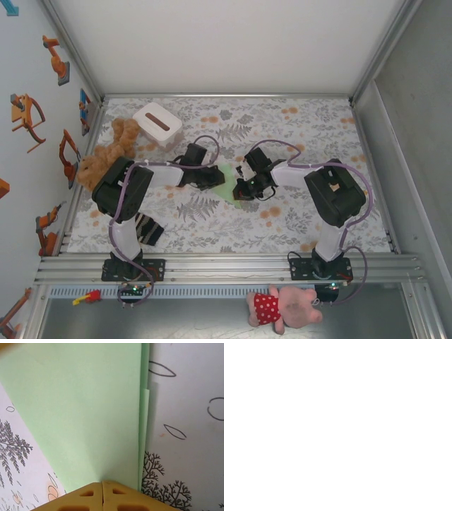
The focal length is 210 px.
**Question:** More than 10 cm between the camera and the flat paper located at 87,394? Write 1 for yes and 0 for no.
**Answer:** 0

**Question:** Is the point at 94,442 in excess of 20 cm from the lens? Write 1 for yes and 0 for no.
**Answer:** 0

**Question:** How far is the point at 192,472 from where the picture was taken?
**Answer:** About 6.8 cm

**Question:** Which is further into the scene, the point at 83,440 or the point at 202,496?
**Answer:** The point at 83,440

